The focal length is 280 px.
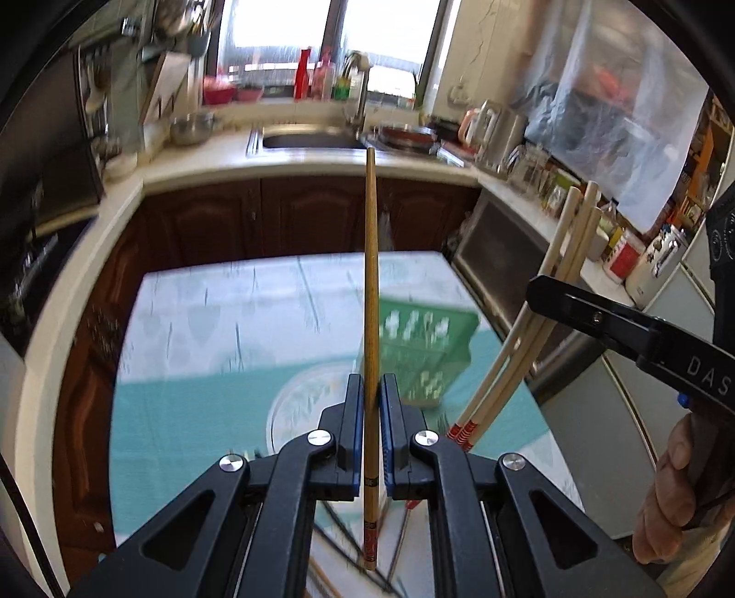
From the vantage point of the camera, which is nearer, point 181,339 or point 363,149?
point 181,339

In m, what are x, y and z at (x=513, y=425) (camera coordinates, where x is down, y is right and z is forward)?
(0.179, 0.234, 0.378)

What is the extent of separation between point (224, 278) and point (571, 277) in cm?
52.3

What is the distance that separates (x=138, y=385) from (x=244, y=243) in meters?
0.590

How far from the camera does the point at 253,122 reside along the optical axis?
951 mm

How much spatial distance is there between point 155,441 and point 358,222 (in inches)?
32.34

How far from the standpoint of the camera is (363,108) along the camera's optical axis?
96.0cm

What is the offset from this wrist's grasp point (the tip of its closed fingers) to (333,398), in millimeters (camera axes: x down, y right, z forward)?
(81, -44, 240)

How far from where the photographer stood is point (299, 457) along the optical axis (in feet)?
0.231

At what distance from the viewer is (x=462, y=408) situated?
389mm

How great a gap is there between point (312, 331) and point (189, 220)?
0.572m

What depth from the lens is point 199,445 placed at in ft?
0.932

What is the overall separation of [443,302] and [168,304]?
520mm

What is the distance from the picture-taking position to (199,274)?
479mm

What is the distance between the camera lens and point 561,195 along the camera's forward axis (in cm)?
73.4

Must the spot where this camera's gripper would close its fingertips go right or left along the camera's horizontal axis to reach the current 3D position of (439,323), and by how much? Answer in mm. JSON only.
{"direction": "right", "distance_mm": 93}

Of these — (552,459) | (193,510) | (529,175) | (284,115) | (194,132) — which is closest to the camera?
(193,510)

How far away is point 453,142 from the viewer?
1.098 m

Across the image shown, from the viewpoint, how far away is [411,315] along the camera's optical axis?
0.333m

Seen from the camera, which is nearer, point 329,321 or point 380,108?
point 329,321

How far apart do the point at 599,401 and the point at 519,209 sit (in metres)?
0.622

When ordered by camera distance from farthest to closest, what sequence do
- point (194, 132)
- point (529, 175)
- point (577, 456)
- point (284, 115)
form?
point (284, 115) → point (529, 175) → point (194, 132) → point (577, 456)

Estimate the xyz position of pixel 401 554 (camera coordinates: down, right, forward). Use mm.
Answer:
(282, 42, 238)

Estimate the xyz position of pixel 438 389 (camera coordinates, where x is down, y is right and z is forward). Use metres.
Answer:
(0.101, 0.096, 0.355)

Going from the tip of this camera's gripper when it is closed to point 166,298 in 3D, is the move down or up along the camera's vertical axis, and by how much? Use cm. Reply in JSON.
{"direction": "up", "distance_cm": 6.1}

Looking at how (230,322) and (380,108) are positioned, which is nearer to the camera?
(230,322)

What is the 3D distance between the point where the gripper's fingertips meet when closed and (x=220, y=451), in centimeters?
27.5
